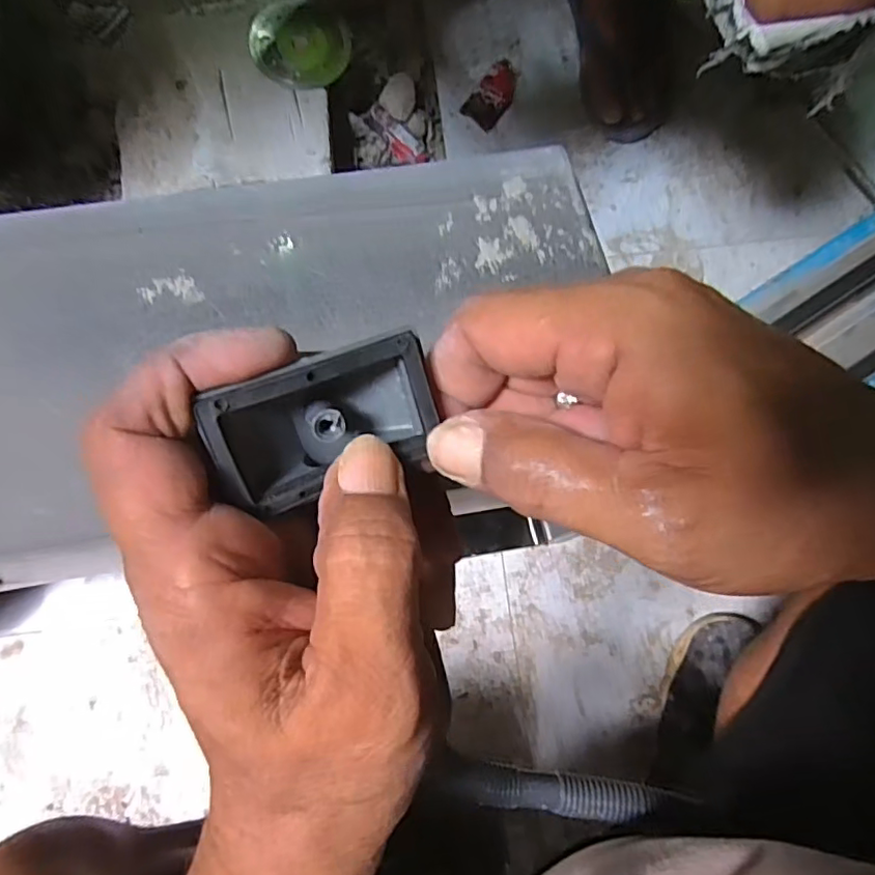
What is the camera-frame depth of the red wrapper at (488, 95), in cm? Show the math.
Edge pixels: (514, 68), (473, 121)
Real span across the view ≈ 7.7 cm
Span in pixels = √((514 − 473)² + (121 − 68)²) = 67 px
Focal length ≈ 600 px
Depth = focal length × real span ÷ span in pixels = 600 × 7.7 ÷ 67 = 69.0 cm
